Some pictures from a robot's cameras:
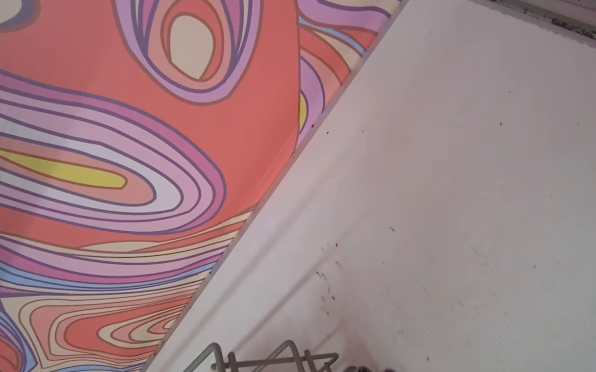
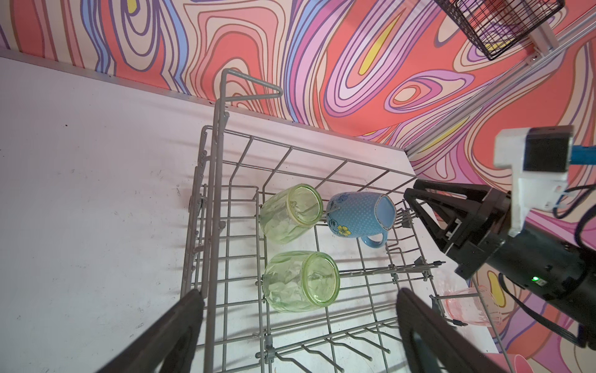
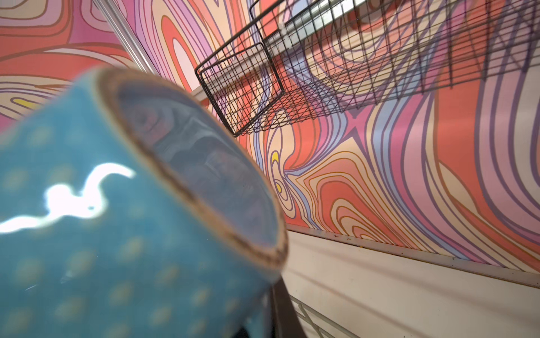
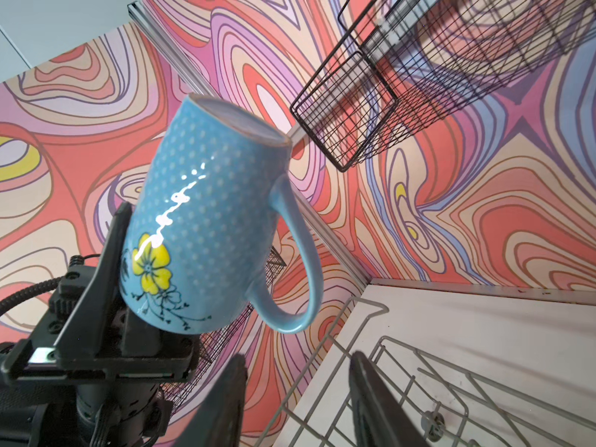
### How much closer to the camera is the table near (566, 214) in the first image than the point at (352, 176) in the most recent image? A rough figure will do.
35 cm

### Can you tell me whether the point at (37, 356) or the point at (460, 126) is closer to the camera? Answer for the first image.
the point at (460, 126)

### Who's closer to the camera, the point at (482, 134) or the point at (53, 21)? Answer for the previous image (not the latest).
the point at (482, 134)

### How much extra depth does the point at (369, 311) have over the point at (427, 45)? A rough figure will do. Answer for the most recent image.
approximately 36 cm

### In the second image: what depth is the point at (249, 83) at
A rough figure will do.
approximately 50 cm

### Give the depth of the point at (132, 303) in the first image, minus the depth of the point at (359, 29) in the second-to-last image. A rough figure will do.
30 cm

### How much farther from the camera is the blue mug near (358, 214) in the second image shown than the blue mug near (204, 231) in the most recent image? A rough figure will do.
24 cm

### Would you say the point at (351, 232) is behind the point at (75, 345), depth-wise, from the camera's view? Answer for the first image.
no

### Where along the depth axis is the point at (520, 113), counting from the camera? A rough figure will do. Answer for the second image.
approximately 62 cm

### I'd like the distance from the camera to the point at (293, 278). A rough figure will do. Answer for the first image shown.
approximately 41 cm

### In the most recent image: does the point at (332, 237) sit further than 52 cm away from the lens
yes

